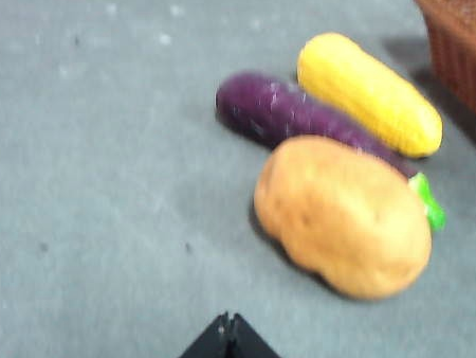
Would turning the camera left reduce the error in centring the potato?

no

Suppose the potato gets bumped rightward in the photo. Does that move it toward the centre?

no

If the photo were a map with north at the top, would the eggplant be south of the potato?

no

